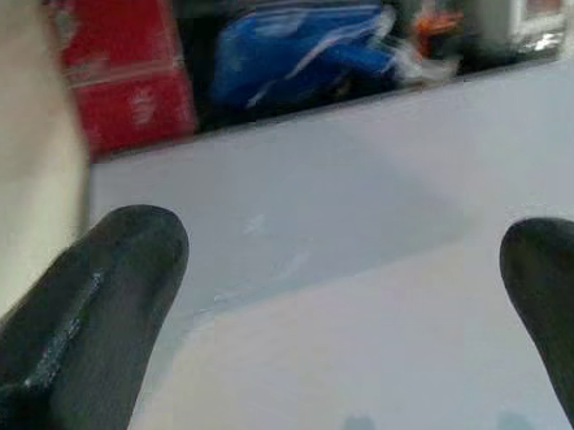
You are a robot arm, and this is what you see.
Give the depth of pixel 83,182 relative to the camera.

~61.1 centimetres

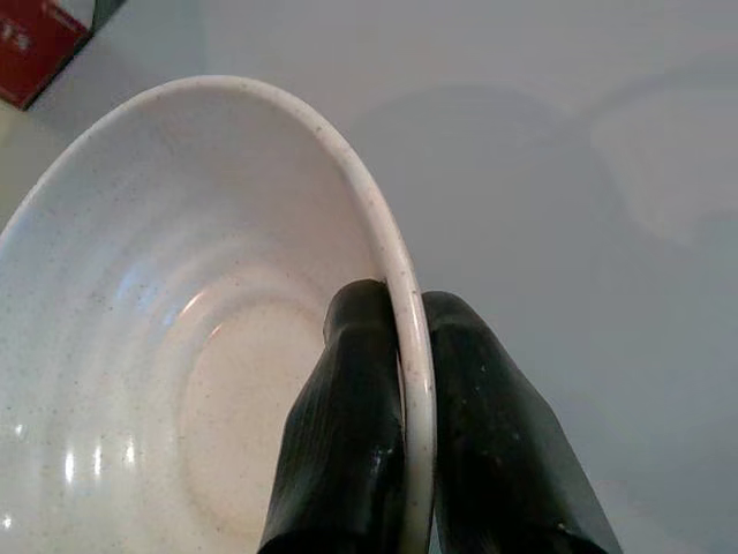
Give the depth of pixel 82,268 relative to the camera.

~16.0 centimetres

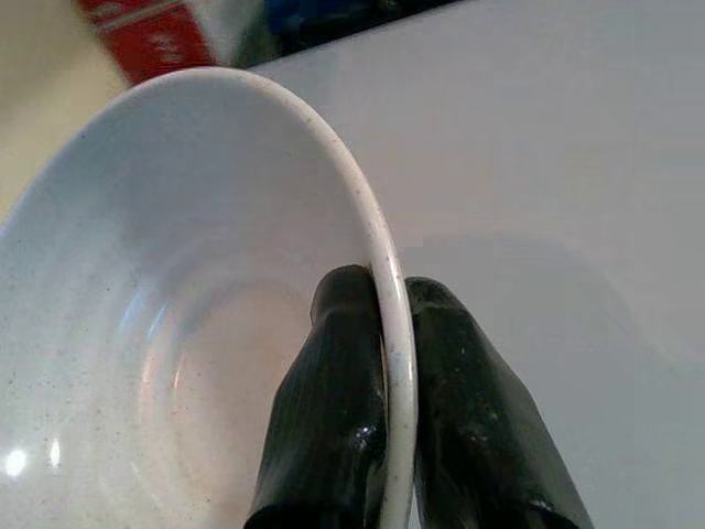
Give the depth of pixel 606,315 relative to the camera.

~20.5 centimetres

